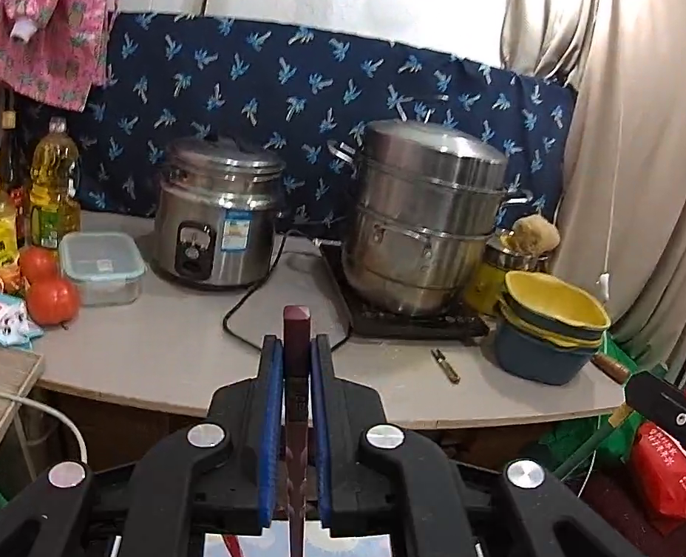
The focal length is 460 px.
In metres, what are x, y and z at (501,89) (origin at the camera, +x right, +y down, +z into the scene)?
(0.410, -0.462, 1.025)

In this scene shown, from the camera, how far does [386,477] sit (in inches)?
2.99

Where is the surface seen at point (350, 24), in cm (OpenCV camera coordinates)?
(3.0, -63.2, 101.5)

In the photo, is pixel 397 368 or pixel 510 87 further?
pixel 510 87

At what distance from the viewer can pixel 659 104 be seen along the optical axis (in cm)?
90.5

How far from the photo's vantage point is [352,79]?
3.173 ft

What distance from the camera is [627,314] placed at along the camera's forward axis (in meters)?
1.231

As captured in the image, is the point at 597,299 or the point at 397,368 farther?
the point at 597,299

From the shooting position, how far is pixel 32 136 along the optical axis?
874 millimetres

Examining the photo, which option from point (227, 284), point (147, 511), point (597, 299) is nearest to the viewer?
point (147, 511)

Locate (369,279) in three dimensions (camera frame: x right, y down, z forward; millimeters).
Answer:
(49, 2, 821)

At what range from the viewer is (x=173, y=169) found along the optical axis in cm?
75.9

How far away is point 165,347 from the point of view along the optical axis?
653 mm

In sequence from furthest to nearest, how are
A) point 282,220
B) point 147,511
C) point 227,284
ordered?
1. point 282,220
2. point 227,284
3. point 147,511

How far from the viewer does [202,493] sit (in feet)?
0.225

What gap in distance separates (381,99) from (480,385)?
668 mm

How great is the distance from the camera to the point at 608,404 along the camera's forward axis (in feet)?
2.465

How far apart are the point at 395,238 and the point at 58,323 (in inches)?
22.51

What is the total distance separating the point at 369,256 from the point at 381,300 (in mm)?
84

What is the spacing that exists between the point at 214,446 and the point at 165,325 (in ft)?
2.251

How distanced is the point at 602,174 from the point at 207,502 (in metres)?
1.151

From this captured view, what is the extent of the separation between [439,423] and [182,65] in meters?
0.885

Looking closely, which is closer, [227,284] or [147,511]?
[147,511]
